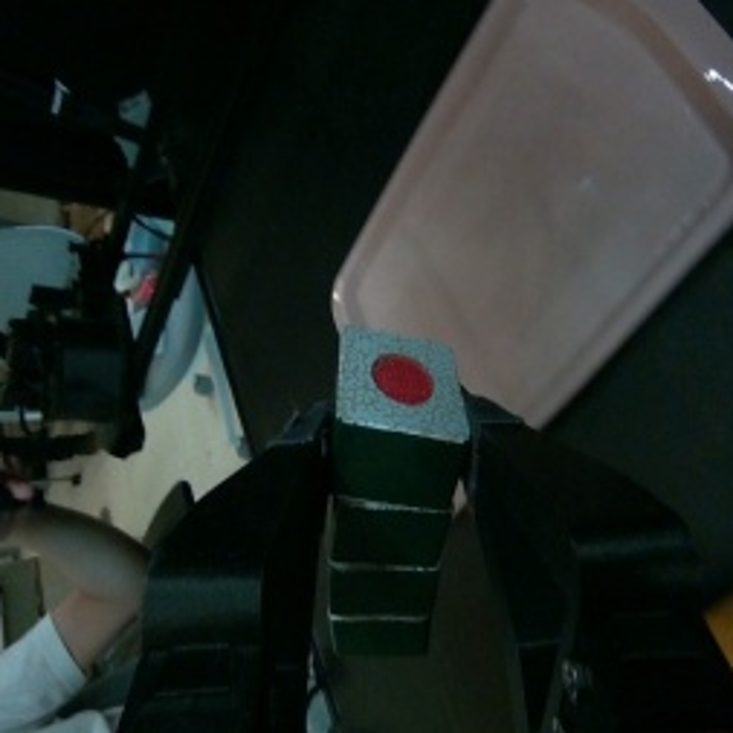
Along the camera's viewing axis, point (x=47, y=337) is 0.531 m out.
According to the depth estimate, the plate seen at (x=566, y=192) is 0.215 m from the camera.
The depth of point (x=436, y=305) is 0.265 m.
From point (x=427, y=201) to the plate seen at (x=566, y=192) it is 0.083 m.
